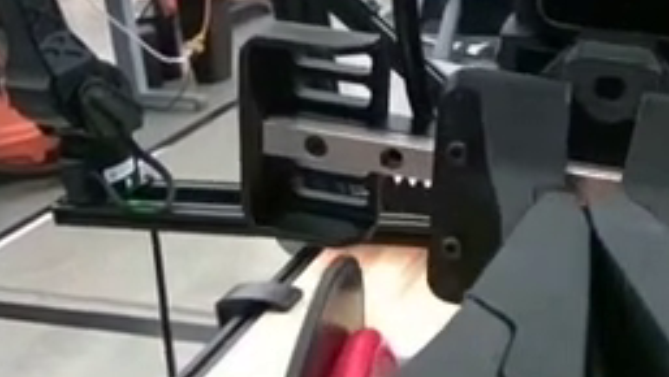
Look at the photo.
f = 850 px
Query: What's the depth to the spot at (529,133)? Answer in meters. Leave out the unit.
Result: 0.174
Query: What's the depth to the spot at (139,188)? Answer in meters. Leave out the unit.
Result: 0.845
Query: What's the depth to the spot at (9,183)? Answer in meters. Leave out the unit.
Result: 3.344
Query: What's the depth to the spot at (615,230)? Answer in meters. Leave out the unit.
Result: 0.088
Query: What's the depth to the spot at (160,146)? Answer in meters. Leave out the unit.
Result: 3.497
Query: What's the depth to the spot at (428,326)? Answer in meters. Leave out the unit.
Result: 0.594
